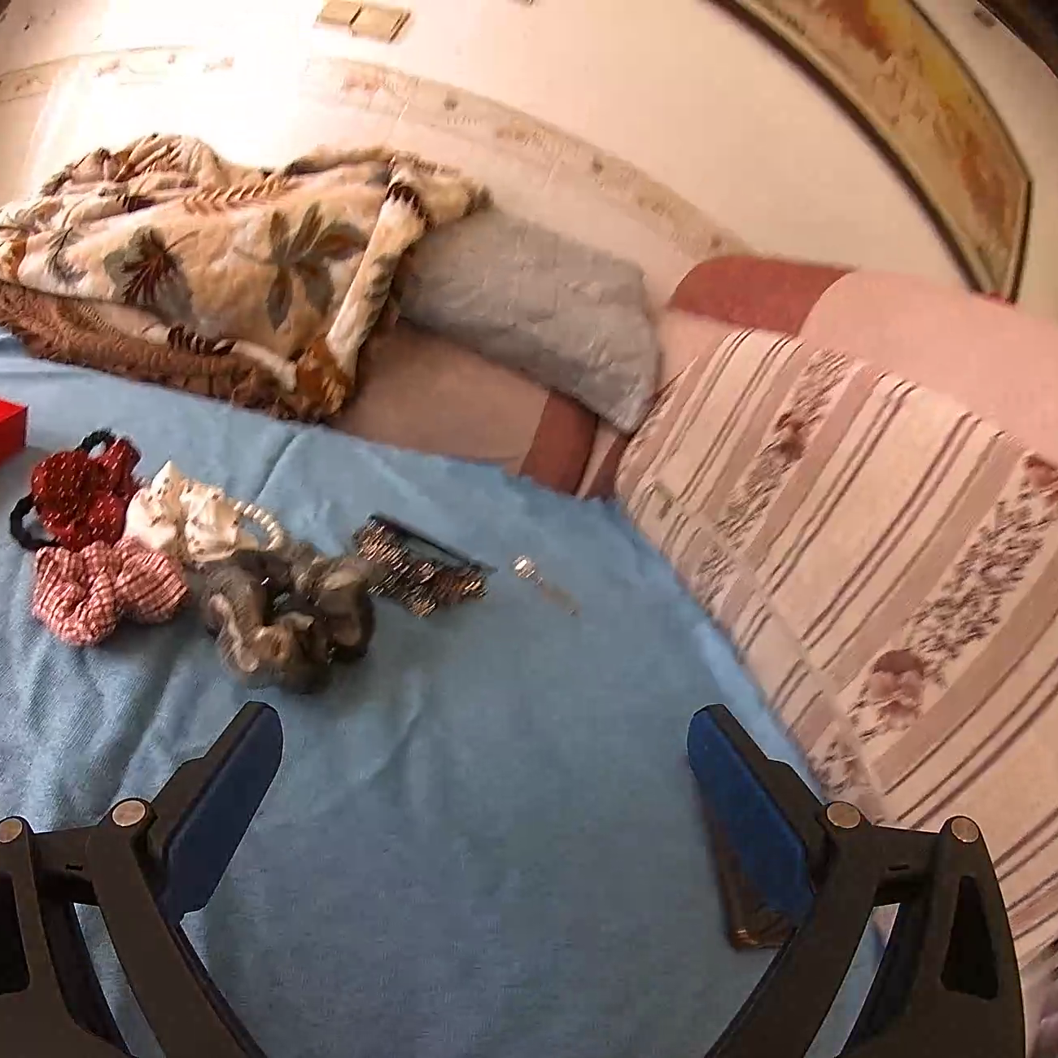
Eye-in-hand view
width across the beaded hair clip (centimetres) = 4.9
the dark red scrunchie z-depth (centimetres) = 23.2
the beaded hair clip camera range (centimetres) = 32.3
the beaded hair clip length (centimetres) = 9.3
